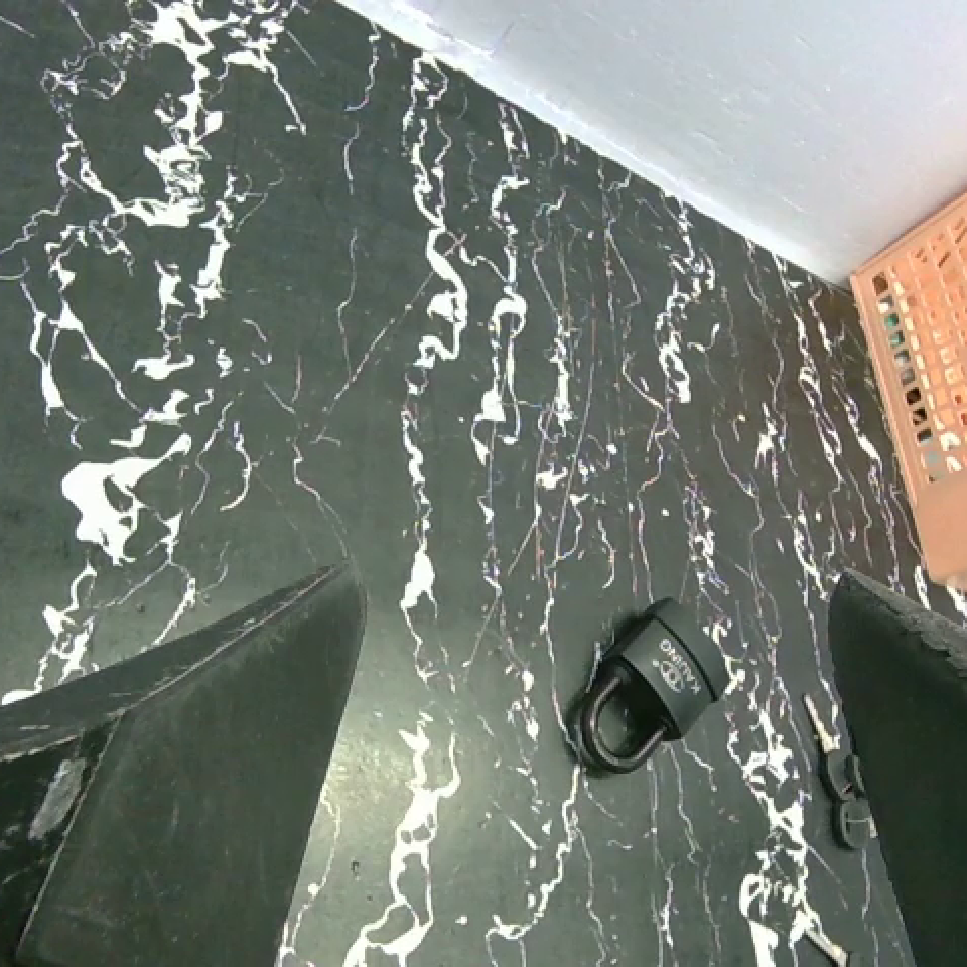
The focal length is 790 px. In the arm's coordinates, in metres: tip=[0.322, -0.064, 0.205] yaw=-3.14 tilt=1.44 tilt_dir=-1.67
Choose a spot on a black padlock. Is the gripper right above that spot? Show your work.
Black padlock: at (665, 659)
Spot straight below the gripper: (257, 758)
Error right in the image ≈ 0.172 m
Error up in the image ≈ 0.067 m
Image right, in the arm's axes = (cos(yaw), sin(yaw)) = (cos(-3.14), sin(-3.14)) = (-1.000, -0.002)
Image up, in the arm's axes = (-sin(yaw), cos(yaw)) = (0.002, -1.000)
Move = error right · image right + error up · image up = 0.172 · (-1.000, -0.002) + 0.067 · (0.002, -1.000) = (-0.172, -0.067) m
New position = tip + move = (0.322, -0.064) + (-0.172, -0.067) = (0.150, -0.131) m
Distance to move = √((-0.172)² + (-0.067)²) = 0.185 m
Lined up (within 0.02 m)? 0.185 ≥ 0.02, so no
